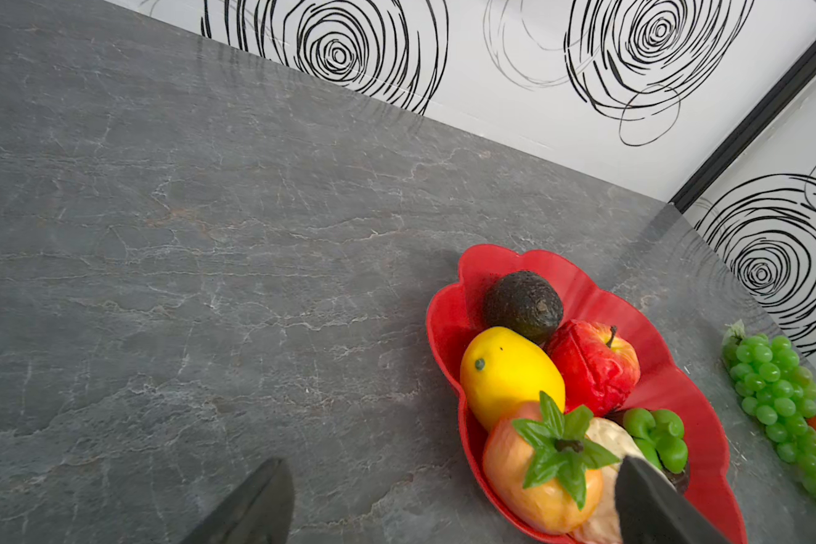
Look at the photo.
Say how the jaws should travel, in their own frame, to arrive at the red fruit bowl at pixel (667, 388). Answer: 18.6 cm right, 18.1 cm down and 20.3 cm forward.
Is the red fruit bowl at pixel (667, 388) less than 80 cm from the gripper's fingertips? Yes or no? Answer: Yes.
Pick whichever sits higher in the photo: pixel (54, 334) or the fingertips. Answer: Pixel (54, 334).
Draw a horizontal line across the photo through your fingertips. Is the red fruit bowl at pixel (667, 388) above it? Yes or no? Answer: Yes.
